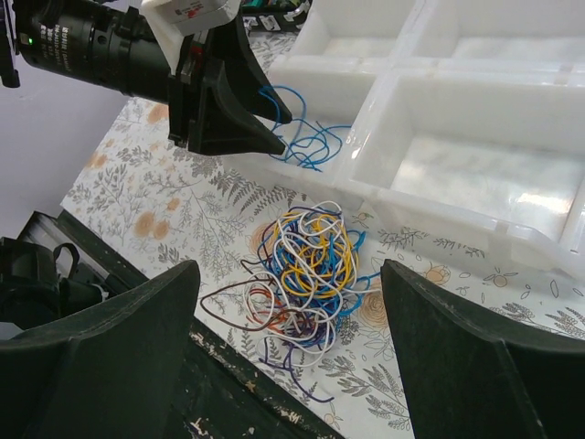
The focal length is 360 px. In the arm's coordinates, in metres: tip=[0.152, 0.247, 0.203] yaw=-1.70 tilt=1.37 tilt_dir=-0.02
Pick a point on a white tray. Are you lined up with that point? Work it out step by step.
White tray: at (463, 151)
Going straight down, the gripper lands at: (400, 337)
Error right in the picture ≈ 0.081 m
Error up in the picture ≈ 0.159 m
Picture right, in the arm's axes = (cos(yaw), sin(yaw)) = (cos(-1.70), sin(-1.70)) = (-0.129, -0.992)
Picture up, in the arm's axes = (-sin(yaw), cos(yaw)) = (0.992, -0.129)
Move = error right * picture right + error up * picture up = 0.081 * (-0.129, -0.992) + 0.159 * (0.992, -0.129) = (0.147, -0.101) m
New position = tip + move = (0.152, 0.247) + (0.147, -0.101) = (0.299, 0.146) m
Length of the move = sqrt(0.147^2 + (-0.101)^2) = 0.178 m
Lined up (within 0.02 m)? 0.178 >= 0.02, so no
